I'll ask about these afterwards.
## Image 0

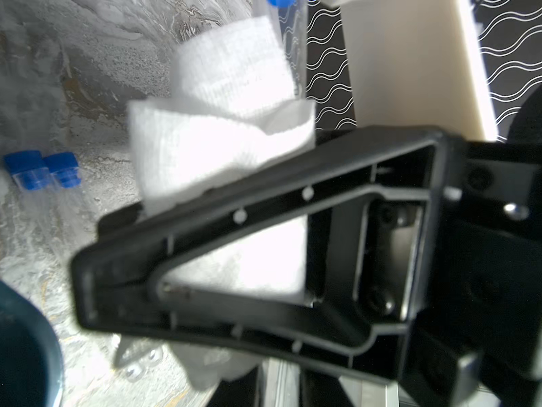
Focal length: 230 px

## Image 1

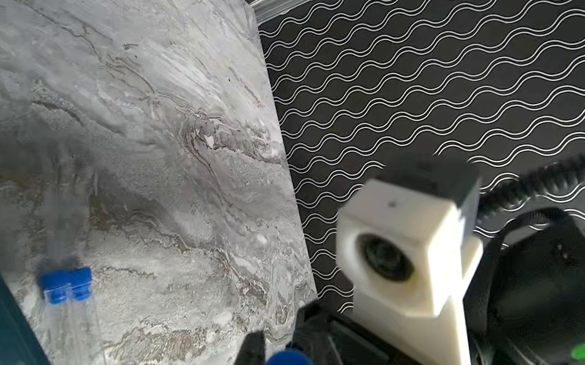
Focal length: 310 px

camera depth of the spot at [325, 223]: 73.5 cm
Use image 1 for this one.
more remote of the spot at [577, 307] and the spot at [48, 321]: the spot at [48, 321]
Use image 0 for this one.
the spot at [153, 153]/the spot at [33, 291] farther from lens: the spot at [33, 291]
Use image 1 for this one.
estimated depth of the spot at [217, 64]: 49.3 cm
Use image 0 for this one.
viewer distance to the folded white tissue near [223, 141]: 6.0 cm
